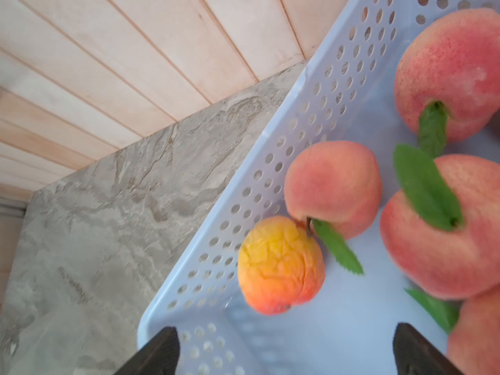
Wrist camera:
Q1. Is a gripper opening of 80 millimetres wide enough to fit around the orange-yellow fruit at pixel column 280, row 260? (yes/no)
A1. yes

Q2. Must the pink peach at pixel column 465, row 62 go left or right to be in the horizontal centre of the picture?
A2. left

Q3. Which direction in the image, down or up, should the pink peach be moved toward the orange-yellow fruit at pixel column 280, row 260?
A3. down

